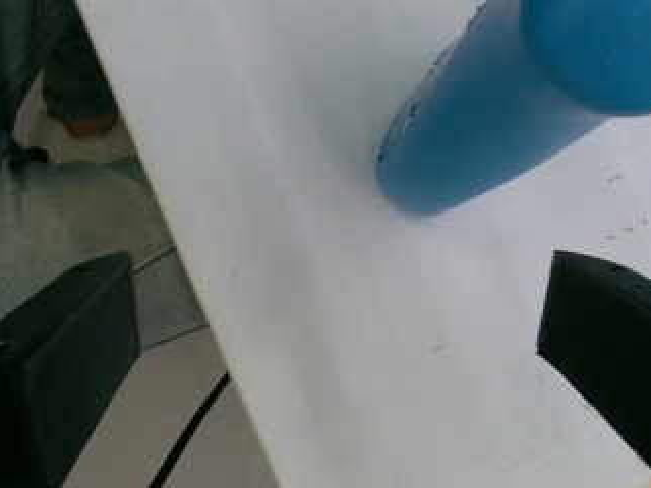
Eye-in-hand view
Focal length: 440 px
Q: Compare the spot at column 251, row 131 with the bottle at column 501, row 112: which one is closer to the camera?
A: The bottle at column 501, row 112
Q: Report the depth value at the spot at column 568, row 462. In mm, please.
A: 226 millimetres
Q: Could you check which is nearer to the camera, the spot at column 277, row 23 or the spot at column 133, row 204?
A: The spot at column 277, row 23
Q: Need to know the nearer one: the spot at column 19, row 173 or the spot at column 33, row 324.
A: The spot at column 33, row 324
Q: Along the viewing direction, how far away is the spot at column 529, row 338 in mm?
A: 231 millimetres
